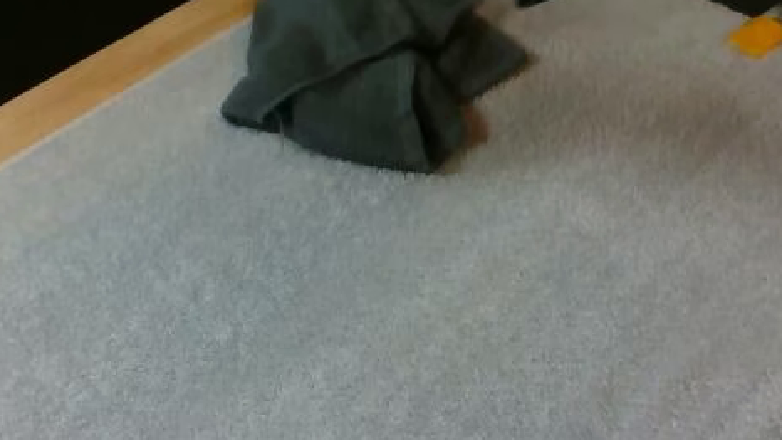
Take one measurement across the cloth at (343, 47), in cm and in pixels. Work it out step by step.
Actual size ≈ 15.9 cm
Edges: (254, 17), (480, 93)
Size in the image = √((480 − 254)² + (93 − 17)²) = 238 px
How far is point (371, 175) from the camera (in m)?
0.589
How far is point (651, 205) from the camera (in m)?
0.569
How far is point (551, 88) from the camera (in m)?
0.638
